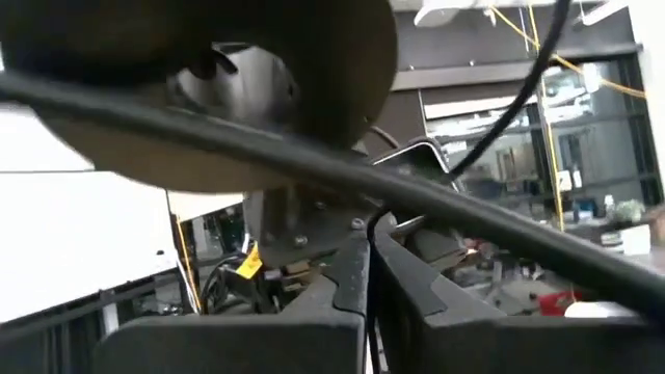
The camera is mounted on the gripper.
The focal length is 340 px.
the spot at pixel (x=644, y=164) camera depth (feet): 13
the spot at pixel (x=406, y=340) to the spot at pixel (x=538, y=178) dist (feet): 14
estimated depth of the spot at pixel (x=20, y=163) (feet): 8
relative depth the spot at pixel (x=607, y=128) wrt the spot at pixel (x=73, y=188) (feet): 5
dist the spot at pixel (x=125, y=186) to the spot at pixel (x=607, y=128) (feet): 17
